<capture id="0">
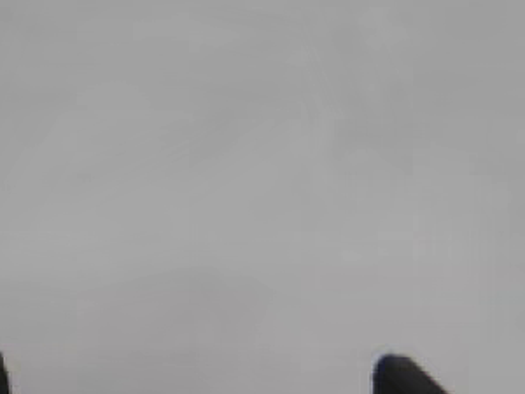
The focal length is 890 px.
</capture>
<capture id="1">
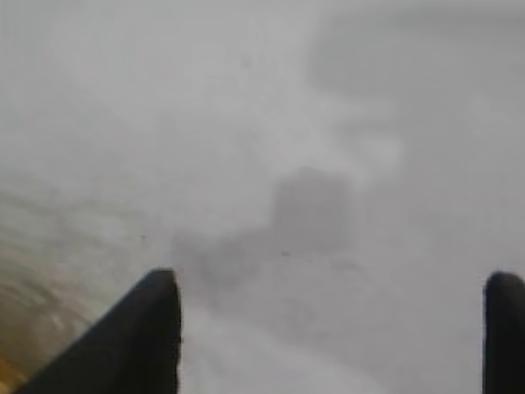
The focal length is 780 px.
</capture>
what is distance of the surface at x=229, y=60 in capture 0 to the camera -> 18.8 in
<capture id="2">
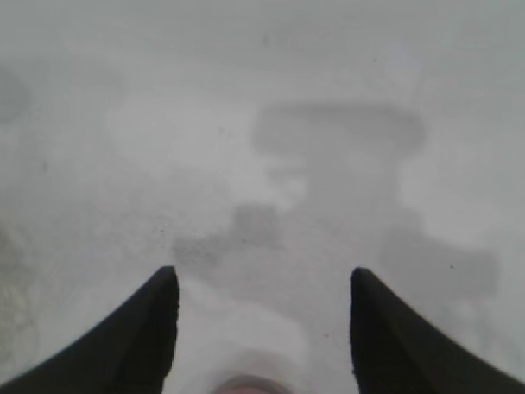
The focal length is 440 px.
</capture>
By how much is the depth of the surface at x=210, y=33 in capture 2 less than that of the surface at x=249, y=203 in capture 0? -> 7.4 in
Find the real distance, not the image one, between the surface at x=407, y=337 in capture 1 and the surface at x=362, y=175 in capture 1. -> 1.9 in
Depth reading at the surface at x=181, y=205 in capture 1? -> 9.5 in
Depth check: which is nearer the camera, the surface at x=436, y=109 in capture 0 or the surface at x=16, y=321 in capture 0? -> The surface at x=16, y=321 in capture 0
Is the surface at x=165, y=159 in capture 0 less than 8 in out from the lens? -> No
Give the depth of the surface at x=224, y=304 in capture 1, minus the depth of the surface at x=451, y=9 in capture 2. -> 1.3 in
